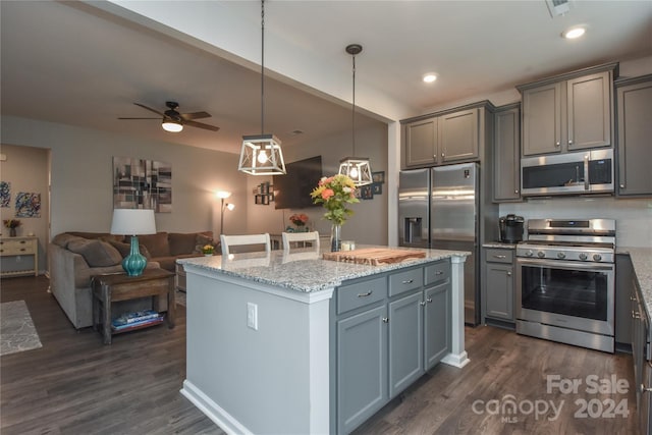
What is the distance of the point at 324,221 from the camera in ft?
19.6

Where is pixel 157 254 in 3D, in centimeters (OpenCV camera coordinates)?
(-293, 64, 568)

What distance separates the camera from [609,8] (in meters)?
2.40

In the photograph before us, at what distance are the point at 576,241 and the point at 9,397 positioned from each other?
190 inches

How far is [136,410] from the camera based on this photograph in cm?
199

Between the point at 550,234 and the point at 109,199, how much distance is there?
22.1 ft

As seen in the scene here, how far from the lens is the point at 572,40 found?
2838mm

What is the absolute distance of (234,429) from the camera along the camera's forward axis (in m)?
1.77

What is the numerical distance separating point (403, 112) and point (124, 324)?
159 inches

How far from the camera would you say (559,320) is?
3.07 metres

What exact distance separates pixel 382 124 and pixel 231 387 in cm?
427

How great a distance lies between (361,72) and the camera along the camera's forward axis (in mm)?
3473

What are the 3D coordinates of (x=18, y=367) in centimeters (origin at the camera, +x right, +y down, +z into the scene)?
(-237, 116, 253)

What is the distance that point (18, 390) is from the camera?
2.19 m

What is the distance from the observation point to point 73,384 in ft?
7.51

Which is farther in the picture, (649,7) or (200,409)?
(649,7)

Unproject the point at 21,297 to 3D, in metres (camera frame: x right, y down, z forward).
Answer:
(-4.31, 1.14, 4.64)

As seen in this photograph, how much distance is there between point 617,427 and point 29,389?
3.67 meters

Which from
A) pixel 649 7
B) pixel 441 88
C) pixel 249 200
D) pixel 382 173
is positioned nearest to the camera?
pixel 649 7

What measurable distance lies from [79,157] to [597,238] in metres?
7.30

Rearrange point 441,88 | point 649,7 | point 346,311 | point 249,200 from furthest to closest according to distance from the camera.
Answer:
point 249,200
point 441,88
point 649,7
point 346,311

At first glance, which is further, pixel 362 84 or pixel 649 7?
pixel 362 84
